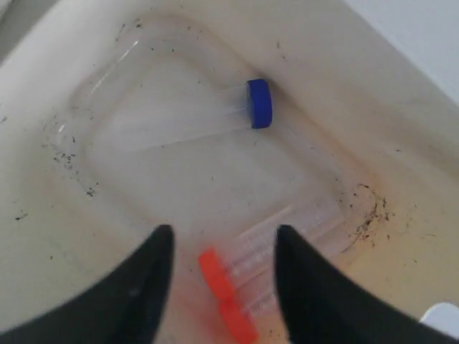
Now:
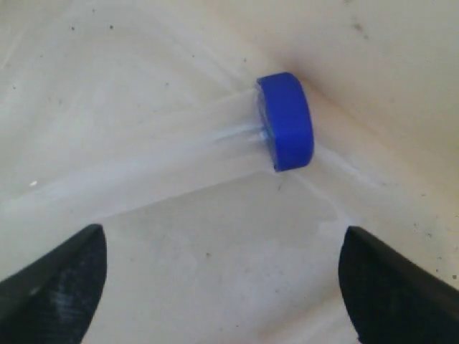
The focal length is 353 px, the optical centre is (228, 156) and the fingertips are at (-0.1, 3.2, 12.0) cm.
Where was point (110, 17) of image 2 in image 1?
[172, 45]
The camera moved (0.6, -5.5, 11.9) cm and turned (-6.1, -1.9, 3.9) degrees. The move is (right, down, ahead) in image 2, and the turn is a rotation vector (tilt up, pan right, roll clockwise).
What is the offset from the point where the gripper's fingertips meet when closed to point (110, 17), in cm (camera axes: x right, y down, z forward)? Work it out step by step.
Same point in image 1: (172, 45)
Lens distortion: small
Without the rotation = (172, 45) rotated by (6.1, 1.9, -3.9) degrees = (173, 7)
Shift in x = 173 - 110 = 63 px
Pixels from centre = 173 - 228 = -55 px
Depth = (focal length * move right - pixels from centre * move ahead) / shift = (353 * 0.6 - (-55) * 11.9) / 63 = (211.8 - (-654.5)) / 63 = 866.3 / 63 = 13.8 cm
Right of the camera = (x - centre x) * depth / focal length = (110 - 228) * 13.8 / 353 = -4.6 cm
Down from the camera = (y - centre y) * depth / focal length = (17 - 156) * 13.8 / 353 = -5.4 cm
From the fingertips = (right, down, depth) - fingertips = (-4.6, -5.4, 13.8) - (-0.1, 3.2, 12.0) = (-4.5, -8.6, 1.8) cm
Between the fingers? no
